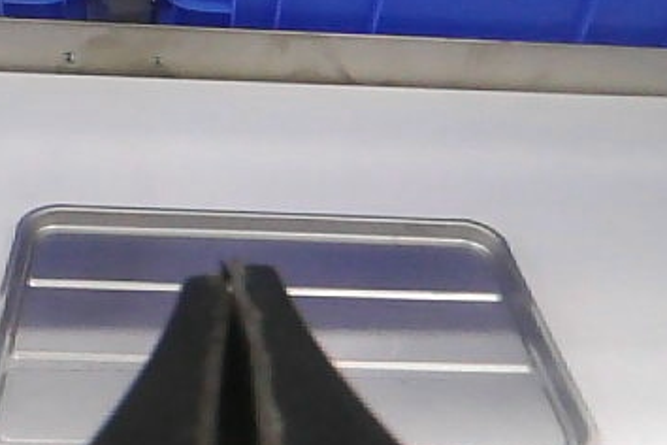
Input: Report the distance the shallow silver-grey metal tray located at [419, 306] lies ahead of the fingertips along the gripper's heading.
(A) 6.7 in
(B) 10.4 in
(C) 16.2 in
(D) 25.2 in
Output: B
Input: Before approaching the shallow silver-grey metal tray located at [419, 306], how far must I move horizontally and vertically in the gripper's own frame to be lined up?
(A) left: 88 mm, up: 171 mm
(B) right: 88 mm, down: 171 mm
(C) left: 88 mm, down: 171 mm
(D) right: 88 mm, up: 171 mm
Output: B
